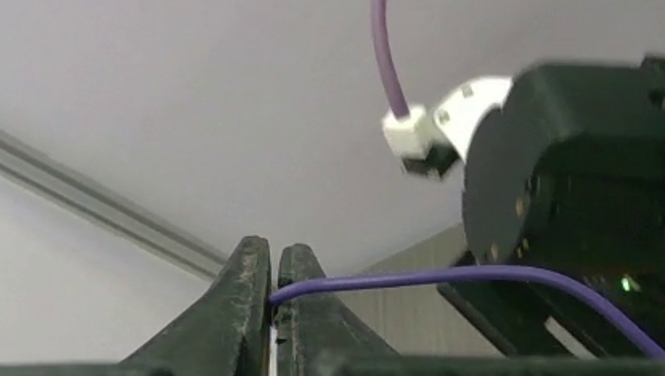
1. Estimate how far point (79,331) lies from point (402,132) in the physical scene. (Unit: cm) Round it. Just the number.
50
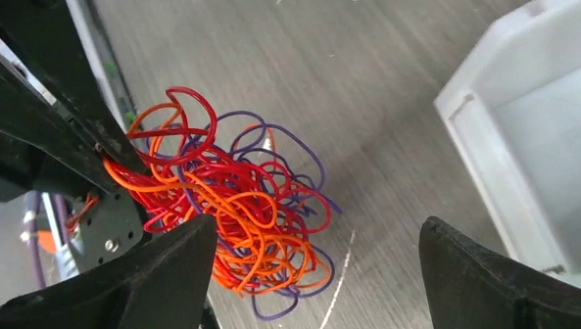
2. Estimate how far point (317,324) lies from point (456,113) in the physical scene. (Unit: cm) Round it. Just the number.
16
